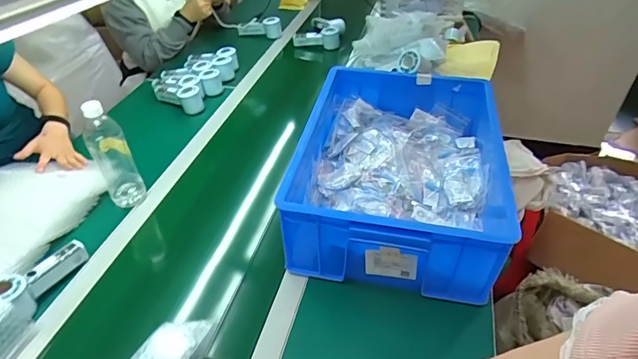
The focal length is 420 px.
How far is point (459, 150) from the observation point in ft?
2.71

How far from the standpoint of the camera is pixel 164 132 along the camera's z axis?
1424 millimetres

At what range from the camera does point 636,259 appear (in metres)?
1.12

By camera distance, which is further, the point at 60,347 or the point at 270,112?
the point at 270,112

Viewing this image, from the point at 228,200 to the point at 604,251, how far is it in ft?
4.96

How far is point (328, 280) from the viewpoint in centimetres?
70.8

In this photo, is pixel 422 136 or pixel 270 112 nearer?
pixel 422 136

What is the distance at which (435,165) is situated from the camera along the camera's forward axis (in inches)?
32.70

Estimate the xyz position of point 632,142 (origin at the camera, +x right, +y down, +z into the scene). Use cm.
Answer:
(149.7, -17.6, 201.3)

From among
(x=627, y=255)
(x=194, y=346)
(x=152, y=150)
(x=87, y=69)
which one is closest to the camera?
(x=194, y=346)

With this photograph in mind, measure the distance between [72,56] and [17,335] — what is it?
1324mm

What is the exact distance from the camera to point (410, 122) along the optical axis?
923mm

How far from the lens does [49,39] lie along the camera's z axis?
1.56 m

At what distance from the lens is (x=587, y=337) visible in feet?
0.84

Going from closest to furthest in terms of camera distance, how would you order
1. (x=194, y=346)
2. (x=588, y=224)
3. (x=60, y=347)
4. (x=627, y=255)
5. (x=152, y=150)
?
(x=194, y=346)
(x=60, y=347)
(x=627, y=255)
(x=588, y=224)
(x=152, y=150)

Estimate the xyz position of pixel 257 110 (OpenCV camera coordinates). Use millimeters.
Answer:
(-246, -275, 1688)

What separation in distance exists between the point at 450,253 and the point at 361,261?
0.14 metres

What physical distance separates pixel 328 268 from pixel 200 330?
0.723ft

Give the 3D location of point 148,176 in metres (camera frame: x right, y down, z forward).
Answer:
(-0.627, -0.012, 1.547)

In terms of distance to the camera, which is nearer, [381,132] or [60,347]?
[381,132]

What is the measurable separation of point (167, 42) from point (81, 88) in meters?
0.61

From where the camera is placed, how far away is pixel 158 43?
1335 mm

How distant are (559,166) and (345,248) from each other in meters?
1.11
